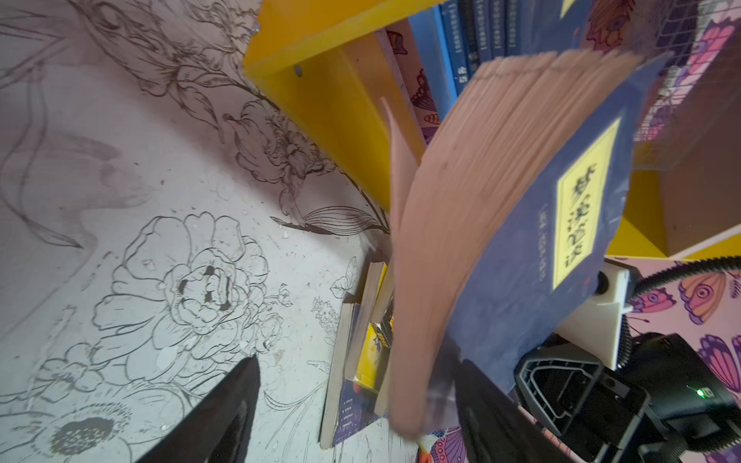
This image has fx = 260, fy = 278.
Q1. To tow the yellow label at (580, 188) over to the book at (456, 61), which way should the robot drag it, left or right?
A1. left

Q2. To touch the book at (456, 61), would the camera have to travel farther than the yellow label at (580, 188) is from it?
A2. yes

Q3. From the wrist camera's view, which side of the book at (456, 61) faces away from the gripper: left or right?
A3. right

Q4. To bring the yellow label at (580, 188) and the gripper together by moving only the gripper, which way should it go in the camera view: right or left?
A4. right

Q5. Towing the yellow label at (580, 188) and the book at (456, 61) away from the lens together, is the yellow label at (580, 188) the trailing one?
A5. yes

